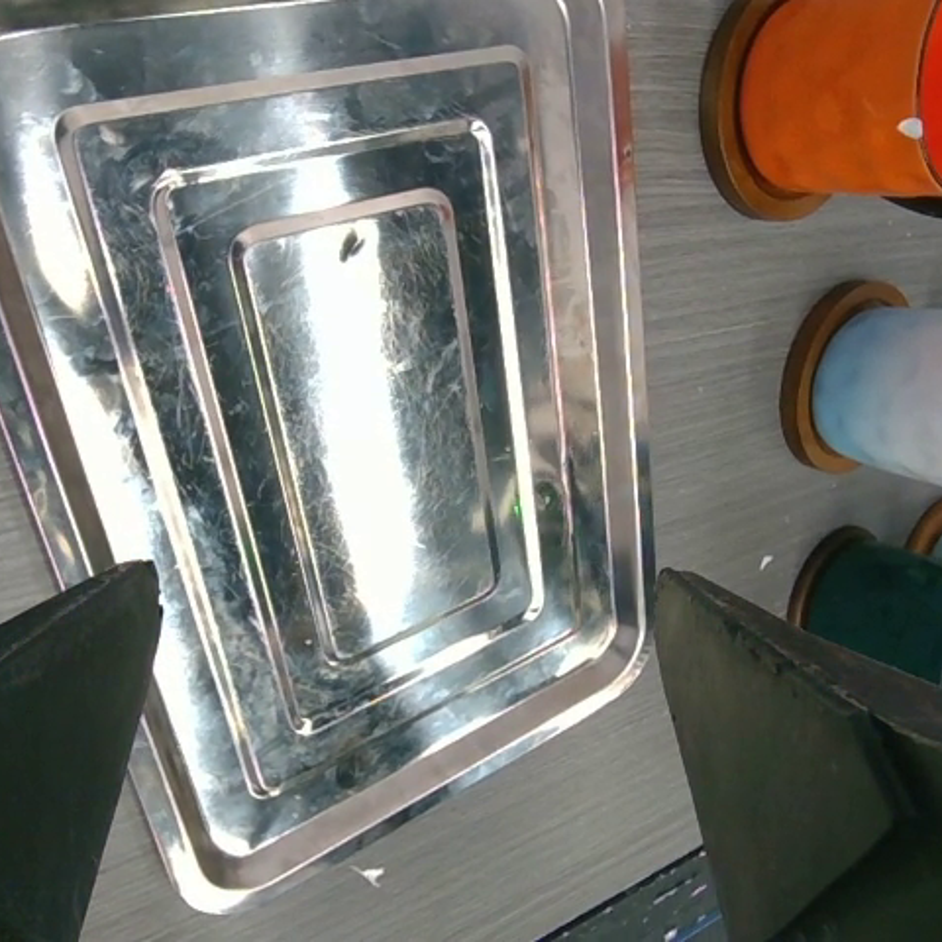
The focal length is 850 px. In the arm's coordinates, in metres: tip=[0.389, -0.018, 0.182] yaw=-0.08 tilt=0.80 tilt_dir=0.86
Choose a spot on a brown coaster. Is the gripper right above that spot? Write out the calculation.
Brown coaster: at (860, 295)
Going straight down, the gripper lands at: (157, 423)
Gap right in the picture ≈ 0.376 m
Gap up in the picture ≈ 0.034 m
Picture right, in the arm's axes = (cos(yaw), sin(yaw)) = (cos(-0.08), sin(-0.08)) = (0.997, -0.080)
Picture up, in the arm's axes = (-sin(yaw), cos(yaw)) = (0.080, 0.997)
Move = gap right · picture right + gap up · picture up = 0.376 · (0.997, -0.080) + 0.034 · (0.080, 0.997) = (0.378, 0.004) m
Target = tip + move = (0.389, -0.018) + (0.378, 0.004) = (0.767, -0.014) m
Length of the move = √(0.378² + 0.004²) = 0.378 m
Lined up (within 0.02 m)? 0.378 ≥ 0.02, so no
